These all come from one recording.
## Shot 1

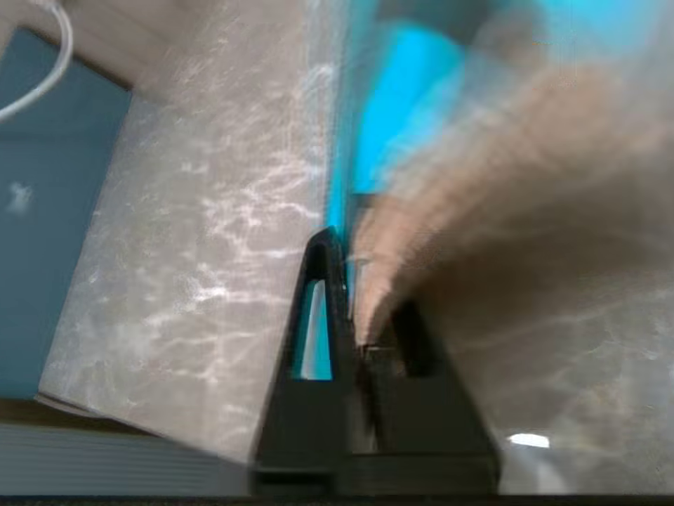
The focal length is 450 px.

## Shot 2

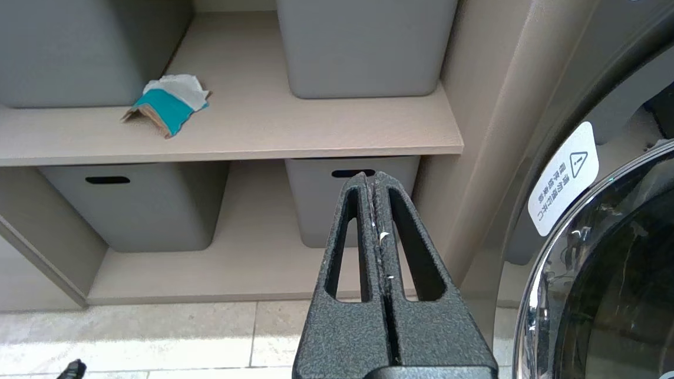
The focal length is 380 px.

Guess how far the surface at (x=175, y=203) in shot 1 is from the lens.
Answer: 35.8 centimeters or so.
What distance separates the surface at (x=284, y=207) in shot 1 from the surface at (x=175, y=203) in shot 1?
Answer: Close to 16.5 centimeters.
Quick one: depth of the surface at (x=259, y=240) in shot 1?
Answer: About 24.1 centimeters from the camera.
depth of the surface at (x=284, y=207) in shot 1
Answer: 23.1 centimeters or so.
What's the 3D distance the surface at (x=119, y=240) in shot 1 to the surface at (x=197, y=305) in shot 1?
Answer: The distance is about 22.6 centimeters.
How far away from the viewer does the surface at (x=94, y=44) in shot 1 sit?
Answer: Around 58.6 centimeters.
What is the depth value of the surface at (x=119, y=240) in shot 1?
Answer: Somewhere near 44.9 centimeters.
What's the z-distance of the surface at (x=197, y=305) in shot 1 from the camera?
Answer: 27.5 centimeters or so.
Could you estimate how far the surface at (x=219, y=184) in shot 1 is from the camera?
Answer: 30.1 centimeters.
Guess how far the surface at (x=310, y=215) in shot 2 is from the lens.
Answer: Roughly 84.2 centimeters.
